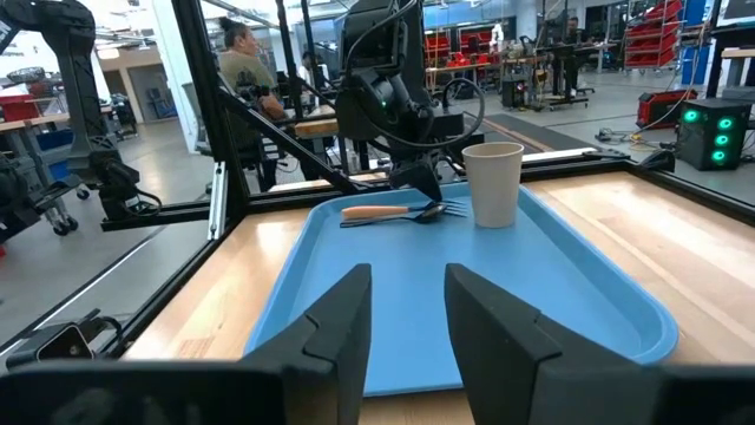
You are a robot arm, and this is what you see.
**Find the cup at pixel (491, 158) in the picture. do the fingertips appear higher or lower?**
lower

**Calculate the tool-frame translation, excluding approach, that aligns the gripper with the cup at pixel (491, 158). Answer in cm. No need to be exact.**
right 13 cm and down 5 cm

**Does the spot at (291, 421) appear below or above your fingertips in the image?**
below

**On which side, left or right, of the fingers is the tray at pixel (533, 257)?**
right

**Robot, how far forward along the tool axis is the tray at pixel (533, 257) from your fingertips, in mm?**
approximately 295 mm

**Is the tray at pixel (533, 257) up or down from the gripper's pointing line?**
down

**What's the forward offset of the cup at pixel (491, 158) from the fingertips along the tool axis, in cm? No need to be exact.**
approximately 38 cm

